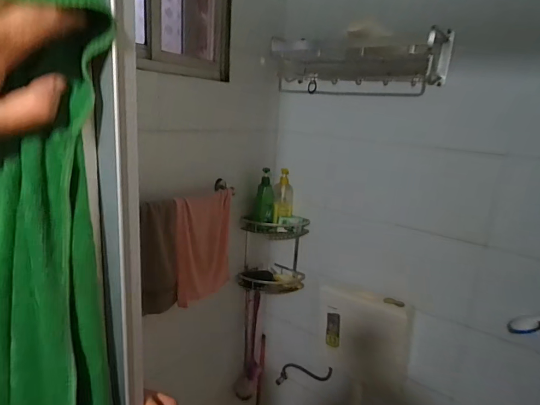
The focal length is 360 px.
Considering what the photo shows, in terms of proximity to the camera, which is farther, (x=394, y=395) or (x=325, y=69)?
(x=325, y=69)

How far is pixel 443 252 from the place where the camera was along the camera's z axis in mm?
980

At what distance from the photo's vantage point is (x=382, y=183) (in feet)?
4.146

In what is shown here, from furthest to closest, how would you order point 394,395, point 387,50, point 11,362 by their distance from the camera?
point 394,395 > point 387,50 > point 11,362

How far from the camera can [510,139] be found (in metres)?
0.755

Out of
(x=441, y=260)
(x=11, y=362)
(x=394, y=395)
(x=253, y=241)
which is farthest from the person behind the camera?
(x=253, y=241)

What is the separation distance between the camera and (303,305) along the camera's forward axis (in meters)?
1.516

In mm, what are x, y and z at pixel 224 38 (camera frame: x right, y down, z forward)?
(-166, -596, 1319)

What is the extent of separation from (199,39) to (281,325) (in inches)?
48.94

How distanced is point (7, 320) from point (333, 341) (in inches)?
50.79

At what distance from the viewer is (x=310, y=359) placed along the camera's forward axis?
154.0 cm

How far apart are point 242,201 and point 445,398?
0.994 m

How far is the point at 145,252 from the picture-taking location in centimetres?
113.0

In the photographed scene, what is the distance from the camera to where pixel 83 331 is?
29.2 cm

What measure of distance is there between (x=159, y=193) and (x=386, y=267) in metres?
0.802

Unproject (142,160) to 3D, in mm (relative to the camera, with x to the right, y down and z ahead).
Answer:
(-398, -131, 1135)

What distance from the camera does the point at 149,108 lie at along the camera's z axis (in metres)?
1.143

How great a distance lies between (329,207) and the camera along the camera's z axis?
1.566 metres

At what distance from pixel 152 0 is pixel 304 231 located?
3.303 ft

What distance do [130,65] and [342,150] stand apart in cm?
135.1

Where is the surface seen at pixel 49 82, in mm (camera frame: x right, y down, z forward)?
(-147, -79, 241)

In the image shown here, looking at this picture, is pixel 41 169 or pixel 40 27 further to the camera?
pixel 41 169

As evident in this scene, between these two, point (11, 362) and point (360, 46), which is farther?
point (360, 46)
